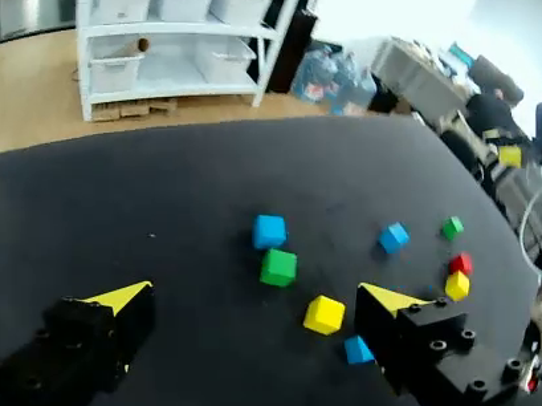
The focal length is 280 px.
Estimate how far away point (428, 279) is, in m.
0.363
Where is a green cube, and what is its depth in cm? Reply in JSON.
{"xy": [281, 264], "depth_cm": 29.2}
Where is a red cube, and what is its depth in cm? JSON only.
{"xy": [460, 264], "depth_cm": 36.9}
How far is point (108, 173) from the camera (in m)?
0.340
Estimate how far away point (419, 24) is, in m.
2.253
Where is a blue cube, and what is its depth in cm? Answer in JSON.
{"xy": [395, 238], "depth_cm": 36.5}
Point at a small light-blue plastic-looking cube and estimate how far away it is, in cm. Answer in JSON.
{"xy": [269, 228], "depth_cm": 31.9}
